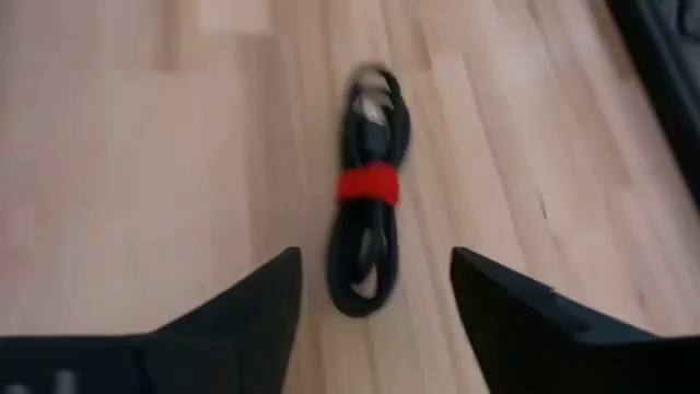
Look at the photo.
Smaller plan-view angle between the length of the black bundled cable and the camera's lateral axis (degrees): 81°
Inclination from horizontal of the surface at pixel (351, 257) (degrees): 10°
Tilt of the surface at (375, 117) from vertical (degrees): 65°
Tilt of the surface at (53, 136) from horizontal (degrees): 0°
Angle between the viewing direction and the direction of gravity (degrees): 20°
